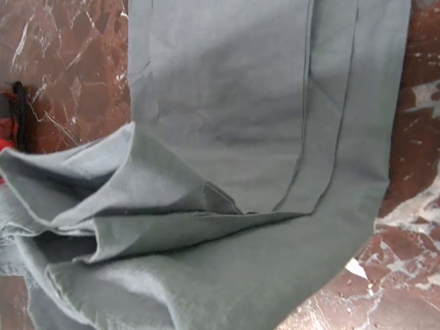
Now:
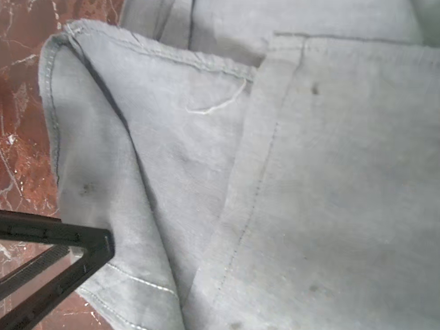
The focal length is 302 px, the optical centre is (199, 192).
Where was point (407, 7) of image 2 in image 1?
out of view
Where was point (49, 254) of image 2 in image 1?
hidden
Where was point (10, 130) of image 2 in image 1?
[72, 113]
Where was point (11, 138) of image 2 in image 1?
[74, 119]
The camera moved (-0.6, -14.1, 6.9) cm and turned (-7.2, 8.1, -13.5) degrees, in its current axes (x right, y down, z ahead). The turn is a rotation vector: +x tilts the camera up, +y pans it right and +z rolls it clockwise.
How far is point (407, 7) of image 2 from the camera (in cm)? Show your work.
In image 1: out of view, so can't triangulate
Depth by eye ≈ 11.0 cm
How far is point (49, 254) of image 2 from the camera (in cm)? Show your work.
In image 1: hidden, so can't triangulate
Depth by eye ≈ 20.6 cm
